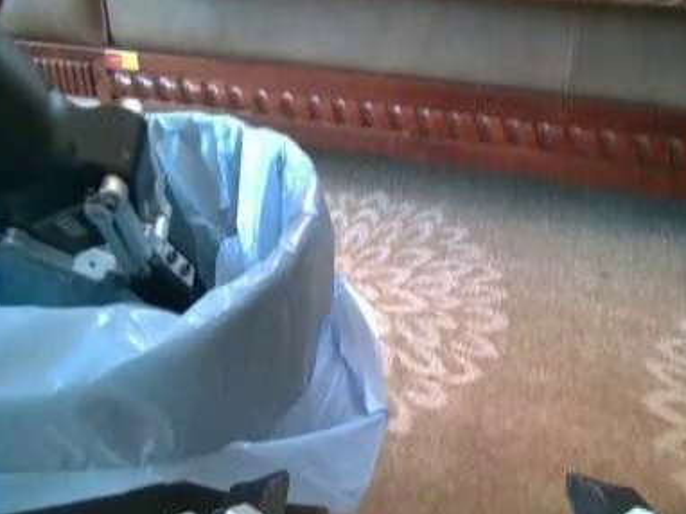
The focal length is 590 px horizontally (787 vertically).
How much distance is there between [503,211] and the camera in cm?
87.1

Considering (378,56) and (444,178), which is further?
(444,178)

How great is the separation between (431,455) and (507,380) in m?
0.12

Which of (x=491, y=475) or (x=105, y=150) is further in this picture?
(x=491, y=475)

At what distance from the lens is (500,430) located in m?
0.55

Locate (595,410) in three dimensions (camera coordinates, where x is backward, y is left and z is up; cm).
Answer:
(-56.1, -25.3, -11.5)

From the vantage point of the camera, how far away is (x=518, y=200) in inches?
35.21

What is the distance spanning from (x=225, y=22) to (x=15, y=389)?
2.341 ft

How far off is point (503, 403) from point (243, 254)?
343 millimetres

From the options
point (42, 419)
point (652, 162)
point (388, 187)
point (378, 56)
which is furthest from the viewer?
point (388, 187)

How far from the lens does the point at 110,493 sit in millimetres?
205

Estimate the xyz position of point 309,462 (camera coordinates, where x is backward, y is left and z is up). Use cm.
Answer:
(-24.0, 1.3, -6.4)

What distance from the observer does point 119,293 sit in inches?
11.31

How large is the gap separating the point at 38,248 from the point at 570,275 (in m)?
0.64

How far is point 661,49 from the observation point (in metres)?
0.67

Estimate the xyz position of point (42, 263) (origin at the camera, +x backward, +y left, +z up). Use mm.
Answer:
(-278, 136, -3)

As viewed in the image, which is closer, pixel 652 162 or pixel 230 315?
pixel 230 315

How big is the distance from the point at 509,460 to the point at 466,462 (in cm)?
4.0

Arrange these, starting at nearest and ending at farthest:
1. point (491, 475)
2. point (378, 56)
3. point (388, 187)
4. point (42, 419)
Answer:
1. point (42, 419)
2. point (491, 475)
3. point (378, 56)
4. point (388, 187)

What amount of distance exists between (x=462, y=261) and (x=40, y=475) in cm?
63.2

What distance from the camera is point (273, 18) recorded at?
2.695 ft

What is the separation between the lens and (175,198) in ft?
1.24

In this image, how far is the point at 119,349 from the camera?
0.20 metres
